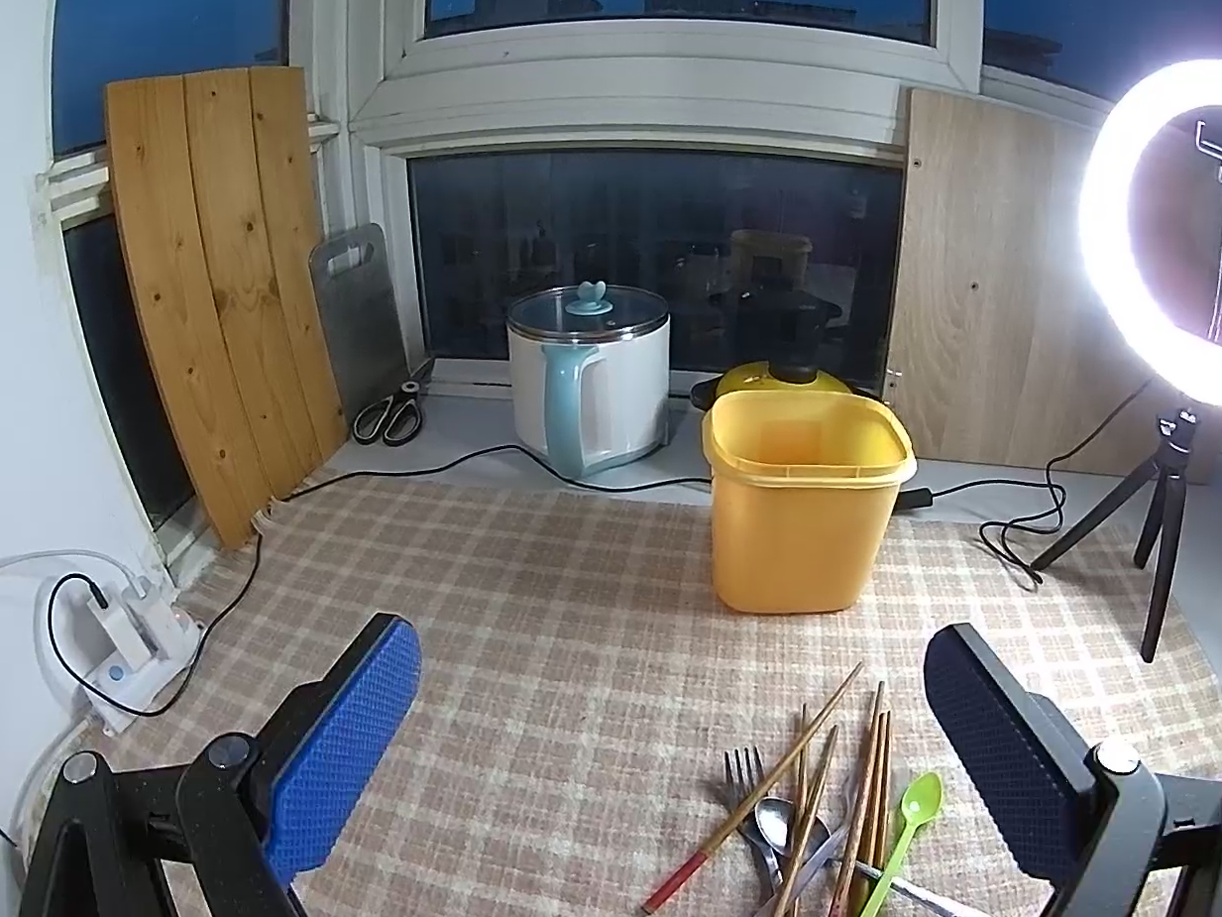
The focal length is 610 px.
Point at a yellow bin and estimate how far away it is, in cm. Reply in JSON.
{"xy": [810, 471], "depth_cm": 37.8}
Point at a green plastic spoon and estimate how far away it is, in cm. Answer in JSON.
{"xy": [920, 806], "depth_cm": 30.3}
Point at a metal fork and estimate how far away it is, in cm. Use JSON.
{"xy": [743, 770], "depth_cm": 33.9}
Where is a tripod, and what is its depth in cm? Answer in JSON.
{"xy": [1167, 466], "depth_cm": 37.7}
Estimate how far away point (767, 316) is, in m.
0.75
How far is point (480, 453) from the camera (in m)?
0.65
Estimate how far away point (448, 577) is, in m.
0.48
